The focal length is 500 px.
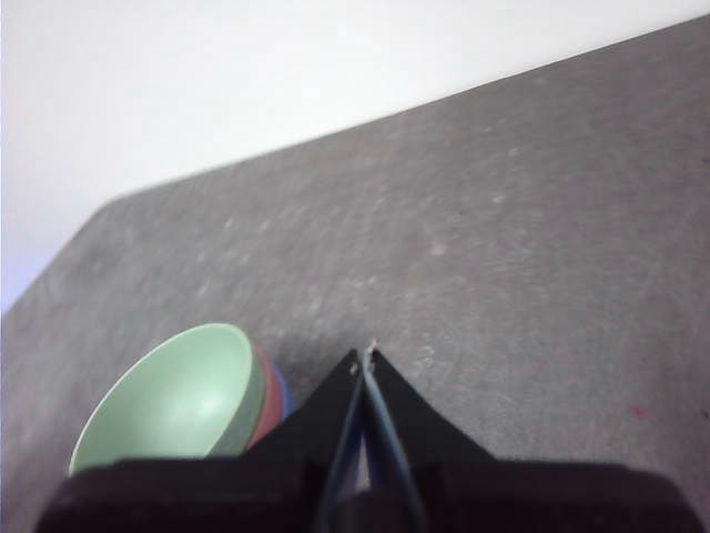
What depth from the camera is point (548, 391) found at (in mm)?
355

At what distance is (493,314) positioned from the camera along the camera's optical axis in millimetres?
422

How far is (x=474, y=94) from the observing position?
27.88 inches

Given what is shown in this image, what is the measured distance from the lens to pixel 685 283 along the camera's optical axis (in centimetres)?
36.9

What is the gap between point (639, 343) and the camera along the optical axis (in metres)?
0.35

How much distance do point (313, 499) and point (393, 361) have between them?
37.0cm

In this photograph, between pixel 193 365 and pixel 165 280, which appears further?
pixel 165 280

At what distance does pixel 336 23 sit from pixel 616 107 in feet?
1.26

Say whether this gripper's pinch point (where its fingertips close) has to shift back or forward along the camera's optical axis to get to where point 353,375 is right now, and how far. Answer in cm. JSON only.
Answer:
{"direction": "back", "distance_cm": 2.3}

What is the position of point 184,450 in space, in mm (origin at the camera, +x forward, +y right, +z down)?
(409, -146, 151)

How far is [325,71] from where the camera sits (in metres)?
0.75

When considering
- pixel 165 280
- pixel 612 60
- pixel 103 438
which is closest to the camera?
pixel 103 438

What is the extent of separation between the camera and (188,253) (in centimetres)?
71.7

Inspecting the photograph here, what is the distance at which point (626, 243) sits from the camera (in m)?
0.42

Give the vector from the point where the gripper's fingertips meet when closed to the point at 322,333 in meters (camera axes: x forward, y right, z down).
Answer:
(0.357, -0.041, 0.042)

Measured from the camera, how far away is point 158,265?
72.9 cm

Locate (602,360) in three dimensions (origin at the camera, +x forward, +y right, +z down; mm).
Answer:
(354, 168, 67)

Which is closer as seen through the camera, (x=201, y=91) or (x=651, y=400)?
(x=651, y=400)

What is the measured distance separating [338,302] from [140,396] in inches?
7.90

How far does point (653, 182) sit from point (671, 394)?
215 mm

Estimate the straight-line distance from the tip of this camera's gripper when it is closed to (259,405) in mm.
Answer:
216

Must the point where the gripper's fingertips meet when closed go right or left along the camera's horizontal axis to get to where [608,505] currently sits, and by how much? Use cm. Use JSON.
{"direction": "right", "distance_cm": 2.6}

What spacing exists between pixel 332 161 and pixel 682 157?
17.53 inches

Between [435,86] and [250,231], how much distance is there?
344 mm

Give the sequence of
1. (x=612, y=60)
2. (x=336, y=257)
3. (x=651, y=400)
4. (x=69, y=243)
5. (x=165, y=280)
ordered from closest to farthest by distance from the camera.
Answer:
1. (x=651, y=400)
2. (x=336, y=257)
3. (x=612, y=60)
4. (x=165, y=280)
5. (x=69, y=243)

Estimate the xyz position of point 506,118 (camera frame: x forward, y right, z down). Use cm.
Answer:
(63.1, 17.9, -18.5)

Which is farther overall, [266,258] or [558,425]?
[266,258]
